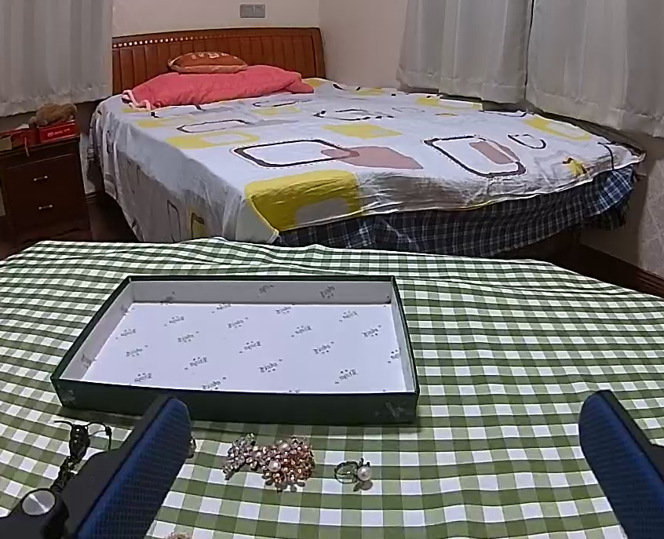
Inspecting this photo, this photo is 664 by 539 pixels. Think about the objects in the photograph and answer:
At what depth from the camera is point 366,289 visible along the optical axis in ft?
1.836

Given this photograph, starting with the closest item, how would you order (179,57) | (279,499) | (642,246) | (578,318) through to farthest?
(279,499)
(578,318)
(642,246)
(179,57)

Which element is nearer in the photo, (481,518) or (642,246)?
(481,518)

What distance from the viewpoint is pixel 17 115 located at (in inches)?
81.64

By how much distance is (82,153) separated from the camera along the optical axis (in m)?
2.354

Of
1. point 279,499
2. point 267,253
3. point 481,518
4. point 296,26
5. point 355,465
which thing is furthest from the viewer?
point 296,26

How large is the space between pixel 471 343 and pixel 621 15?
4.826 feet

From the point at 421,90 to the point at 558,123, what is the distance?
2.822ft

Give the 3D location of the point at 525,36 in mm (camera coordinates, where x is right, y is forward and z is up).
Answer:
(778, 1702, 968)

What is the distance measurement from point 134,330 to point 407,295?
32.6cm

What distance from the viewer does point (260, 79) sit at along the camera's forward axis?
7.618ft

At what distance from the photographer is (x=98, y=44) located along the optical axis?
213.0 centimetres

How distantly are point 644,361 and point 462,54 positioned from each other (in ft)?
6.031

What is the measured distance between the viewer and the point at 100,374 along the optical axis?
43.8cm

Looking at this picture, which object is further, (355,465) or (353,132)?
(353,132)

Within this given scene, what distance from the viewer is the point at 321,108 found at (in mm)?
1748

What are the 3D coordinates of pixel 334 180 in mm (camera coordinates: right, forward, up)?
(4, 843, 156)

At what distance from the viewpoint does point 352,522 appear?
0.972 ft

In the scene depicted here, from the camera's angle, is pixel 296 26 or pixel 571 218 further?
pixel 296 26

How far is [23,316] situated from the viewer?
1.758ft

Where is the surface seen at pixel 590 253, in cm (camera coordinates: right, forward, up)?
(103.3, 173.4, 6.3)

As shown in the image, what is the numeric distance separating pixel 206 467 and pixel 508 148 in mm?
1212

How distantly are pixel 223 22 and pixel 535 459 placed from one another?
2925 millimetres
